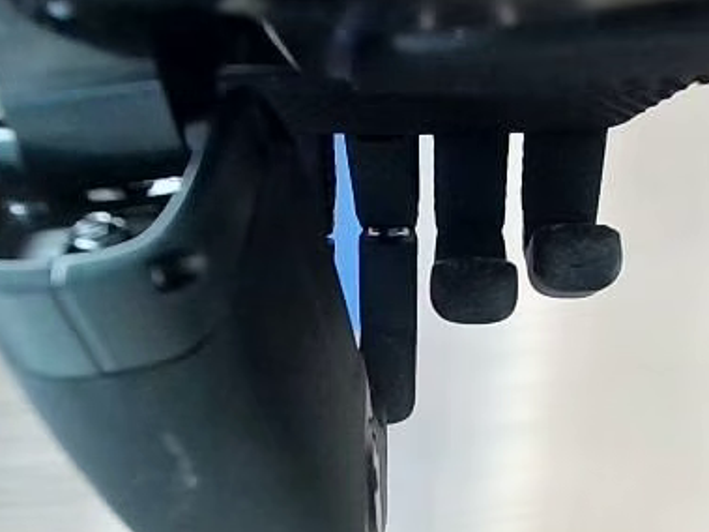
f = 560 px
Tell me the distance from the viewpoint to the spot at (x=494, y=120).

roughly 10.1 centimetres

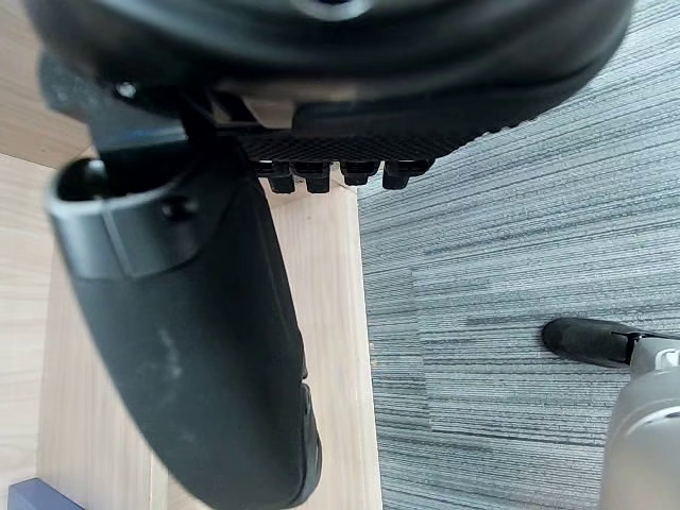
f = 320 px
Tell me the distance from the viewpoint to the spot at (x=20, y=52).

roughly 33.2 centimetres

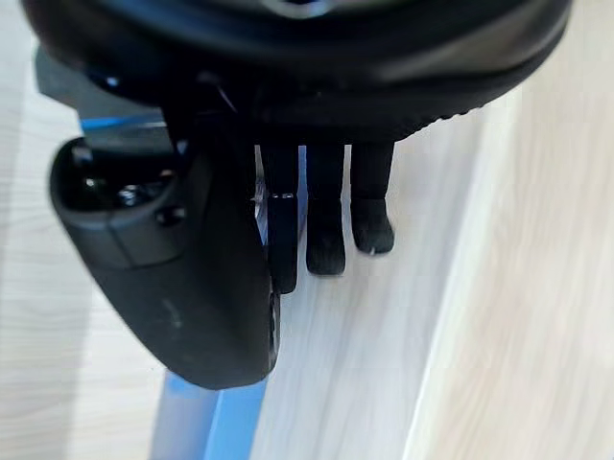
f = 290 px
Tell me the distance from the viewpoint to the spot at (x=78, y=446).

roughly 34.3 centimetres

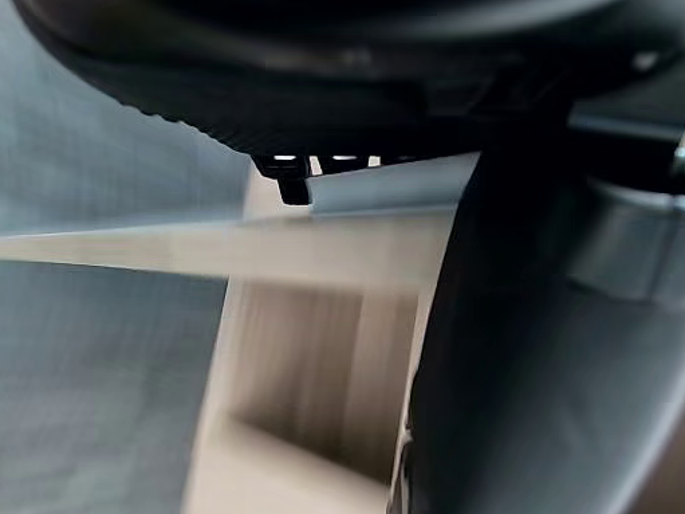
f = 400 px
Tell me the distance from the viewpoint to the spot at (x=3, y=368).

roughly 58.3 centimetres

